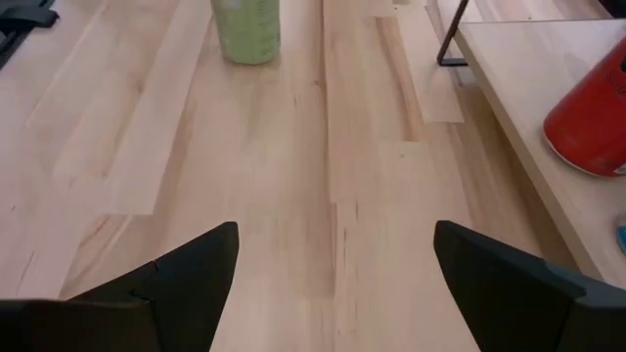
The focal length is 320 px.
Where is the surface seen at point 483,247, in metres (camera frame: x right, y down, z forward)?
(0.045, 0.018, 0.082)

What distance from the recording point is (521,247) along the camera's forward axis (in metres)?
0.240

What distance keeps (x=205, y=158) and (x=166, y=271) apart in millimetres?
215

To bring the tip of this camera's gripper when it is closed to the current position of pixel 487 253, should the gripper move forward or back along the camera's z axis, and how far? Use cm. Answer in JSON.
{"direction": "back", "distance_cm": 2.9}

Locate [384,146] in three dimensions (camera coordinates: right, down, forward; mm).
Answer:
(66, -29, 288)

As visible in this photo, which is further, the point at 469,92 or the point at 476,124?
the point at 469,92

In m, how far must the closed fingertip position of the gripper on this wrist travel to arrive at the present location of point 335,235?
0.133

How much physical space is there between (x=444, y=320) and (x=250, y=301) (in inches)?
5.11

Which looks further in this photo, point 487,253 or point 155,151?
point 155,151

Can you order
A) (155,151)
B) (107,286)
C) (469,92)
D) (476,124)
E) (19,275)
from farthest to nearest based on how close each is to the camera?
(469,92) > (476,124) > (155,151) > (19,275) > (107,286)

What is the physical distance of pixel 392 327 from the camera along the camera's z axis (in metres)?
0.207

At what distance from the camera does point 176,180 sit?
10.25 inches

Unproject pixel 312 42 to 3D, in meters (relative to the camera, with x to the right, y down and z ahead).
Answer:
(0.001, -0.155, 0.363)

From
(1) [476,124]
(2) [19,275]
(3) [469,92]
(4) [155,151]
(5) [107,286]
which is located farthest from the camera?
(3) [469,92]

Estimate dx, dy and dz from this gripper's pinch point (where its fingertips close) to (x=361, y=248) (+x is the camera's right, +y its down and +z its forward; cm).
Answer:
(2.6, 3.4, 12.6)

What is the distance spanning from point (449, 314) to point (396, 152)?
137 millimetres

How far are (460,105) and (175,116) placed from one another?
0.912ft

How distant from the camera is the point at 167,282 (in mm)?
65

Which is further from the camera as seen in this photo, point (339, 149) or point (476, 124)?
point (476, 124)

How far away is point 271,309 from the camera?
21.1 centimetres

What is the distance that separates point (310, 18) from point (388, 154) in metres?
0.216

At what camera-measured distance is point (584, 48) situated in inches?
11.83

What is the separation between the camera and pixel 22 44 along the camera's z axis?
0.344 meters

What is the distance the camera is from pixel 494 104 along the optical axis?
26.8 centimetres

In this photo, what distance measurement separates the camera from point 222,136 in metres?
0.286

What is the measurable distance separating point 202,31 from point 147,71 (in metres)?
0.084

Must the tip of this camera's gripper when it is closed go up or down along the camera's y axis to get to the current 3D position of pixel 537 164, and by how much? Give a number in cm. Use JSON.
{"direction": "up", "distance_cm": 2.8}
